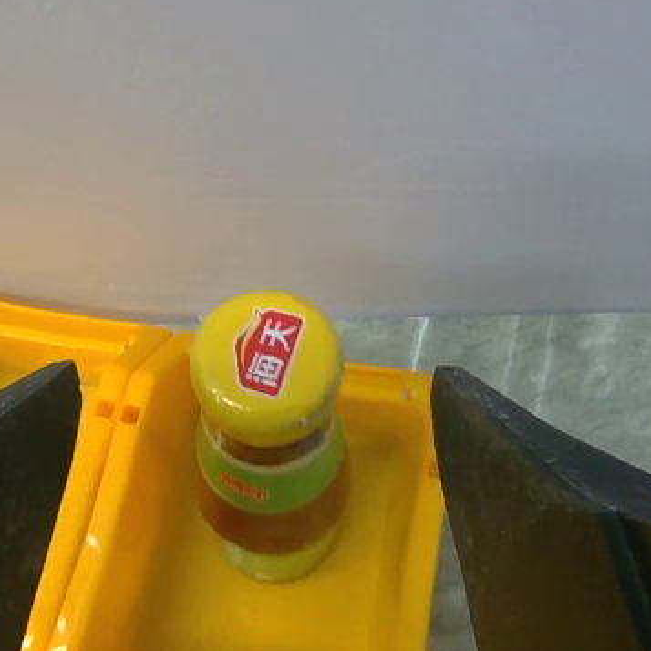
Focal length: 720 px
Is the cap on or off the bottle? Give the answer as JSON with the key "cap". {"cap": "on"}
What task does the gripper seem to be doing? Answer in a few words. Picking or placing a bottle
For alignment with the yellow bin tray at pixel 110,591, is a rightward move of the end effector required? No
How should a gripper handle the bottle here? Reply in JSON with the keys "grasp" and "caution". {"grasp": "close the jaws around the sides of the bottle", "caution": "grip firmly but gently, as it may be glass and could break if dropped"}
